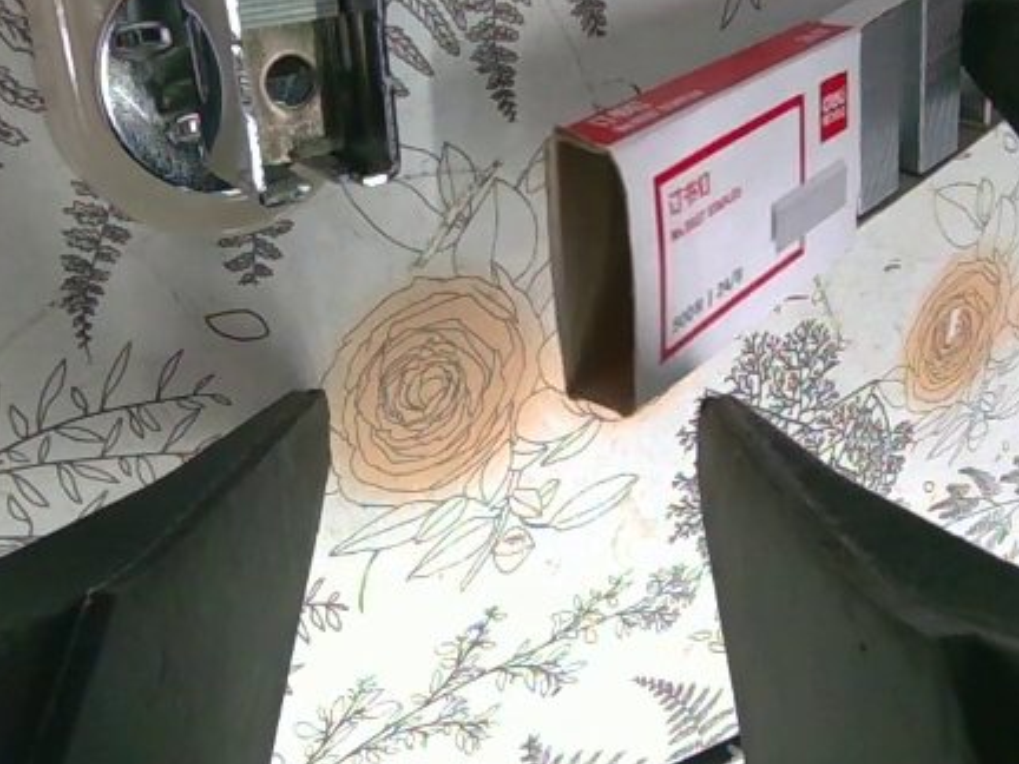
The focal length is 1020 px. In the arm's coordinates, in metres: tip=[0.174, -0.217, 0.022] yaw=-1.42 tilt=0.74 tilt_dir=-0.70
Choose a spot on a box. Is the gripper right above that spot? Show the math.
Box: pixel (720, 178)
Spot straight below the gripper: (453, 365)
Error right in the image ≈ 0.026 m
Error up in the image ≈ 0.034 m
Image right, in the arm's axes = (cos(yaw), sin(yaw)) = (cos(-1.42), sin(-1.42)) = (0.150, -0.989)
Image up, in the arm's axes = (-sin(yaw), cos(yaw)) = (0.989, 0.150)
Move = error right * image right + error up * image up = 0.026 * (0.150, -0.989) + 0.034 * (0.989, 0.150) = (0.038, -0.021) m
Goal = tip + move = (0.174, -0.217) + (0.038, -0.021) = (0.212, -0.238) m
Length of the move = sqrt(0.038^2 + (-0.021)^2) = 0.043 m
Lined up (within 0.02 m)? 0.043 >= 0.02, so no
